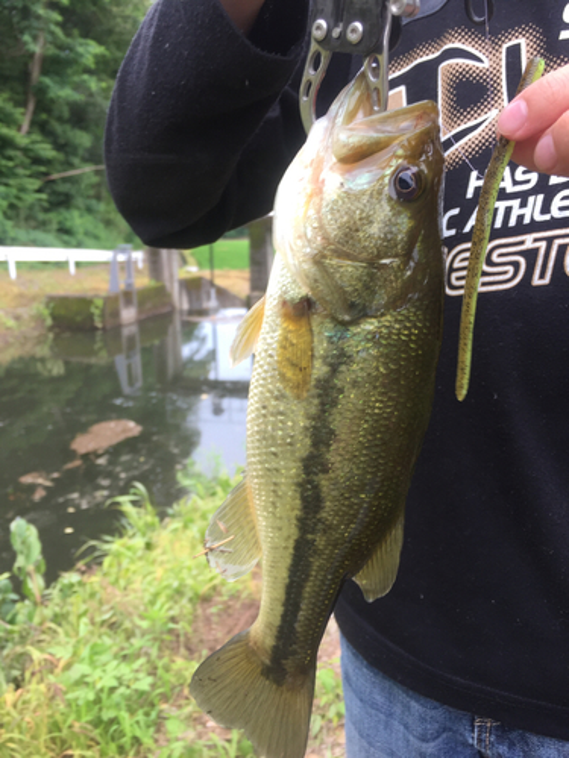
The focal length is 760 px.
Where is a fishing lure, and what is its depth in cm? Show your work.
Position in the image: (483, 237)
Edge pixels: (458, 397), (534, 58)
Size in the image = √((534 − 458)² + (397 − 58)²) = 347 px
Physical size ≈ 14.3 cm
Depth = focal length × physical size / size in the image = 760 × 14.3 / 347 = 31.3 cm
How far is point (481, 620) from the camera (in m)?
0.403
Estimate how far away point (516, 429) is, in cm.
38.0
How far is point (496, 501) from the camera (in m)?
0.394
